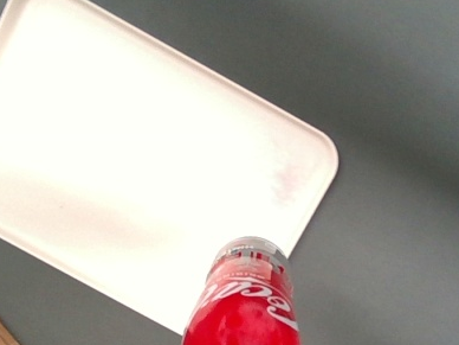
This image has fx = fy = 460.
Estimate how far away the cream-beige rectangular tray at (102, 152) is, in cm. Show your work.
Physical span ≈ 26.7 cm
Edge pixels: (69, 273), (187, 58)
Span in pixels = √((187 − 69)² + (273 − 58)²) = 245 px
Depth = focal length × physical span ÷ span in pixels = 460 × 26.7 ÷ 245 = 50.1 cm
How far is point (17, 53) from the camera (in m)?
0.477
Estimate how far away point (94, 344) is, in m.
0.523
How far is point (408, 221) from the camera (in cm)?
49.7
